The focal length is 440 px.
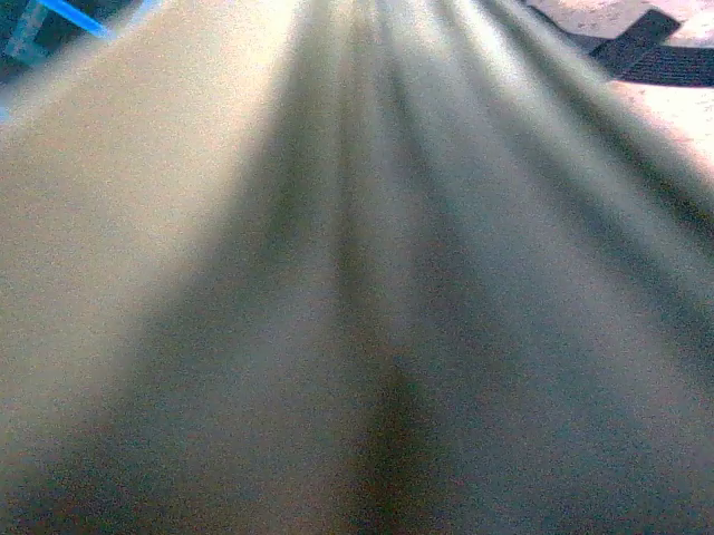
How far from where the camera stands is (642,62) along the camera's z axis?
0.906 feet

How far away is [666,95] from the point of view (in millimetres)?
265

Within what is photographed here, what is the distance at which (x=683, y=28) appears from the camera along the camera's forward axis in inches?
10.52

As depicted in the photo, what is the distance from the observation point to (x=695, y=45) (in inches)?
10.30

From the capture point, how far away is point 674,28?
26.8cm

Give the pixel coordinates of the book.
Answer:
[357, 280]

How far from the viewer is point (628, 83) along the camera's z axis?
28.1 centimetres

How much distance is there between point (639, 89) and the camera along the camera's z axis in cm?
27.6

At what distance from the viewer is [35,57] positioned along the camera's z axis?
509mm
